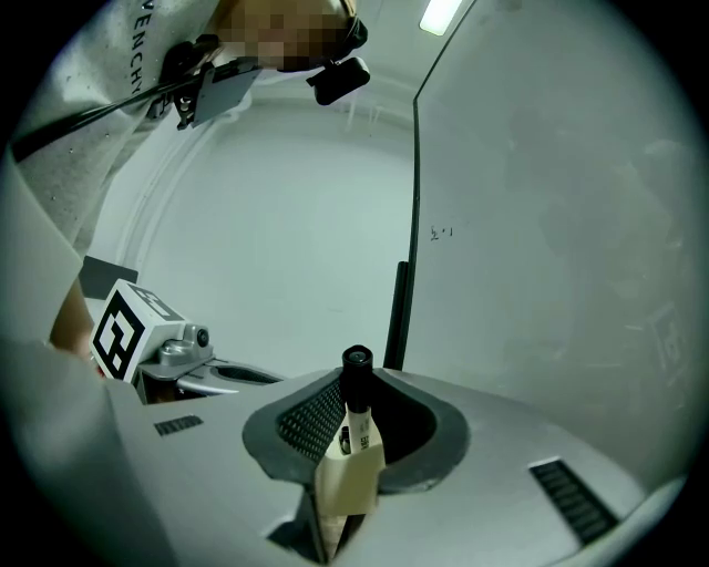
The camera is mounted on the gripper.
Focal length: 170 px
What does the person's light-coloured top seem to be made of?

It seems to be made of fabric.

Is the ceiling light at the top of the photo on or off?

The ceiling light is on.

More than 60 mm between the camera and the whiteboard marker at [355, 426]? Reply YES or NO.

YES

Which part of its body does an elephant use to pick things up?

Its trunk

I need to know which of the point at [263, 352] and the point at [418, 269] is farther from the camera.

the point at [263, 352]

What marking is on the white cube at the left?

Black square patterns, like a coded marker

